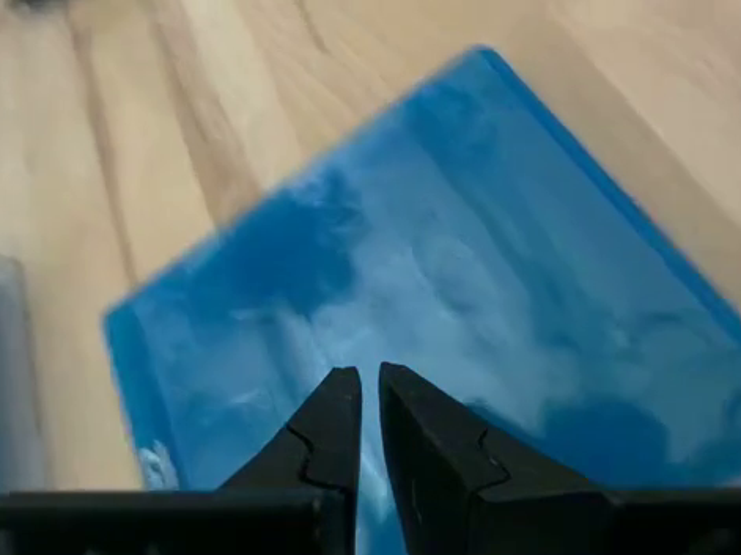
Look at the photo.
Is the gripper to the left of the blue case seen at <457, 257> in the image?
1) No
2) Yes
2) Yes
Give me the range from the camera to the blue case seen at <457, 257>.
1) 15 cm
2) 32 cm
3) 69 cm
1) 15 cm
